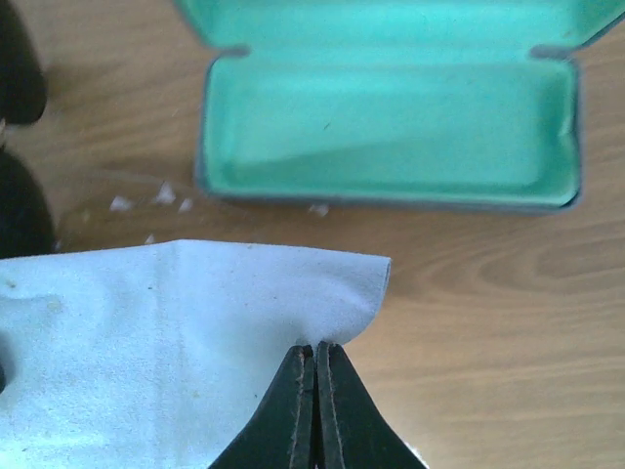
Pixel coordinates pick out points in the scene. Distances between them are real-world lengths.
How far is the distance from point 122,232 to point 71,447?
0.104m

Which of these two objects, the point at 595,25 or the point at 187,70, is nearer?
the point at 595,25

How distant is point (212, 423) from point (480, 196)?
5.30 inches

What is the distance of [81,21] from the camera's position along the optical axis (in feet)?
0.656

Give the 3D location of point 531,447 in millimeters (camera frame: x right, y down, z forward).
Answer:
(93, 91, 162)

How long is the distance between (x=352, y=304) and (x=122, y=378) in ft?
0.226

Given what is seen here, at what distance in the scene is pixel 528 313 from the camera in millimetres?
167

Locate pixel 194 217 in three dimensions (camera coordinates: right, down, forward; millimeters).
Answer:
(-58, -9, 185)

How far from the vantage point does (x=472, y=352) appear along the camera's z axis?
0.168 meters

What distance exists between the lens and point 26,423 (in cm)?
10.9

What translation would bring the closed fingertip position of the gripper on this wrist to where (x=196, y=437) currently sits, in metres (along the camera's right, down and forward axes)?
(-0.033, 0.023, 0.010)

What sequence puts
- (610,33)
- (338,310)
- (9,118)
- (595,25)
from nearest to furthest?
(338,310) < (595,25) < (610,33) < (9,118)

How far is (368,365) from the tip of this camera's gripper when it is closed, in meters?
0.084

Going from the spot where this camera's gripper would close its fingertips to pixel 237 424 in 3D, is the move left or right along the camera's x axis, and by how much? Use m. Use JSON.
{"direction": "left", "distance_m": 0.021}

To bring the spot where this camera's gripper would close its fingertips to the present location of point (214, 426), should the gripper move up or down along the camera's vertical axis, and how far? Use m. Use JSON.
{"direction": "down", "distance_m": 0.019}

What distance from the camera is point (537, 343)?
0.543 ft

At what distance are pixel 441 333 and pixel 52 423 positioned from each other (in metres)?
0.146

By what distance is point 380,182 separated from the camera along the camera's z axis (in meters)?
0.176

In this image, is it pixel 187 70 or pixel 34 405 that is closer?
pixel 34 405

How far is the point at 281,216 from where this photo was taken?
0.181 metres

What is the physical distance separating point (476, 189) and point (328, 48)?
90 millimetres

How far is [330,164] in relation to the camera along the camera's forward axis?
0.587 feet

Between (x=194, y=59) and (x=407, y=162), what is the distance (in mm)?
119

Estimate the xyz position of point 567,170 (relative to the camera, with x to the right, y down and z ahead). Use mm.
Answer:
(104, -27, 155)

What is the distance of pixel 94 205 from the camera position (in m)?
0.191

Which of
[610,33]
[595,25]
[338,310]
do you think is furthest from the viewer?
[610,33]

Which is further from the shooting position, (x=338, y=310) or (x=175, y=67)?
(x=175, y=67)
